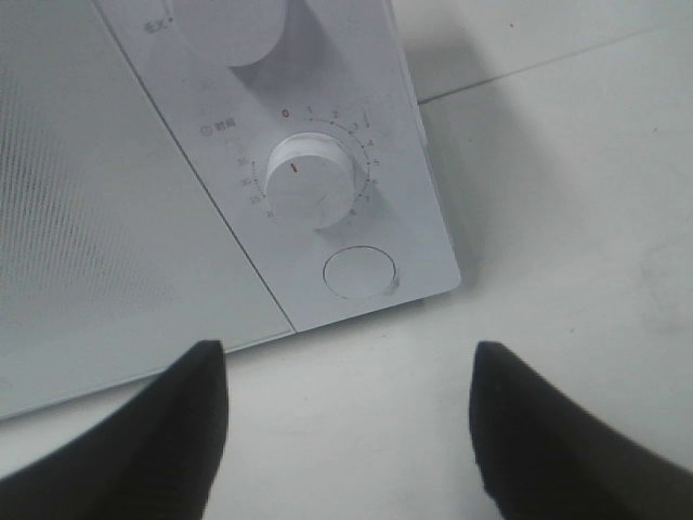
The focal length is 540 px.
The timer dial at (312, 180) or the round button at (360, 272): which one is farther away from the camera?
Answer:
the round button
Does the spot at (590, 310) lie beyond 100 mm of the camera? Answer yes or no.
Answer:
yes
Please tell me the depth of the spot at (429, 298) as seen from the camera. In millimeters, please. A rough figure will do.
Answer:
304 mm
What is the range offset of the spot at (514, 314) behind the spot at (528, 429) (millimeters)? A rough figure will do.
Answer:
185 mm
